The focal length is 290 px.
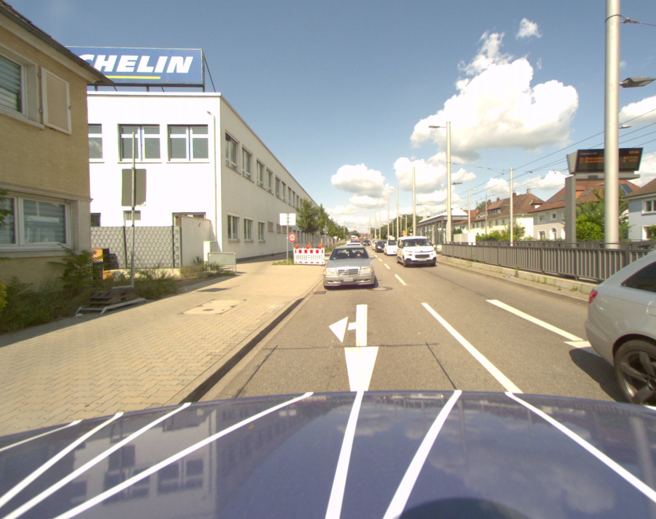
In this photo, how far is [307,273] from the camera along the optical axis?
14.9m

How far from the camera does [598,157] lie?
646 centimetres

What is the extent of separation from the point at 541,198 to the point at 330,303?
63.9 meters

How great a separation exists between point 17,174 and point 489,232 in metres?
72.5

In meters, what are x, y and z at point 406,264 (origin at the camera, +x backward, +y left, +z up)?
(-16.24, -4.61, -0.27)

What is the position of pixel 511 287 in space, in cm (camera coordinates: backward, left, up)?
(-872, -595, -90)

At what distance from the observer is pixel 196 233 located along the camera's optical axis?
642 inches

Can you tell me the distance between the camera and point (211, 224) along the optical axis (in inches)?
699

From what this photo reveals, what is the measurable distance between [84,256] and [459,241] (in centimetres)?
1563

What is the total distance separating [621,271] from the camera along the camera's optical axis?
2.43m

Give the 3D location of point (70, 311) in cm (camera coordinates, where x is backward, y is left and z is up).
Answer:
(-657, 514, -103)

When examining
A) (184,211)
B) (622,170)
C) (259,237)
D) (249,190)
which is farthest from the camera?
(259,237)

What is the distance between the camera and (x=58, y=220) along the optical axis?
8.20 m

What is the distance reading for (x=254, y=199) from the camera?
76.3 ft

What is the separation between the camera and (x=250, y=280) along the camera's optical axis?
12.4 m

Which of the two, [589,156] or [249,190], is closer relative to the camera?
[589,156]

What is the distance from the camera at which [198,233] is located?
16559 mm

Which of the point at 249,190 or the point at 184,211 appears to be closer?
the point at 184,211

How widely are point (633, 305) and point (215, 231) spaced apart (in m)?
18.0

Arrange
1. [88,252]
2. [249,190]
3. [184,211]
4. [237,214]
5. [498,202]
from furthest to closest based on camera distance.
1. [498,202]
2. [249,190]
3. [237,214]
4. [184,211]
5. [88,252]

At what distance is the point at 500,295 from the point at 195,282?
36.7 feet

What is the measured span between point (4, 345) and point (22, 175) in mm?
4035

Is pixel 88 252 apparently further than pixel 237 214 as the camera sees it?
No
